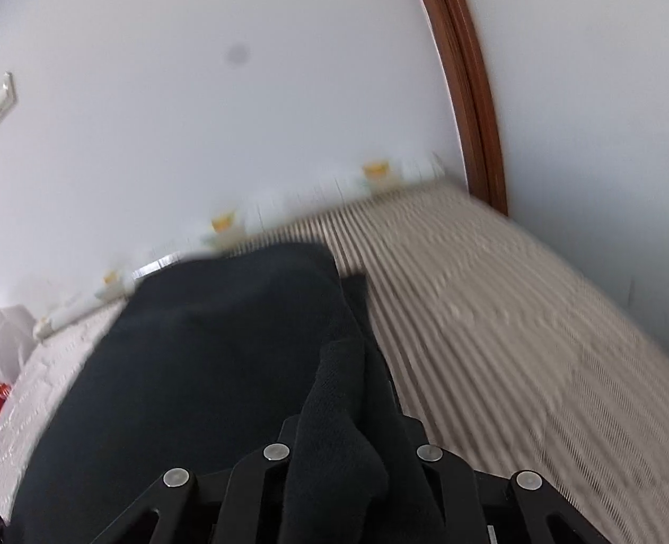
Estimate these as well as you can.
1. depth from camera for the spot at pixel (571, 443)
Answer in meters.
0.117m
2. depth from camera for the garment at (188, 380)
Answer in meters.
0.195m
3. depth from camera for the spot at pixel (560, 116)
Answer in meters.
0.311m
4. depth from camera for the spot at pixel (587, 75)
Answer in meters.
0.234m
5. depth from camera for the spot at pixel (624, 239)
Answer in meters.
0.271m
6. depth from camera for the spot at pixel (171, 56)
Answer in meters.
0.385m
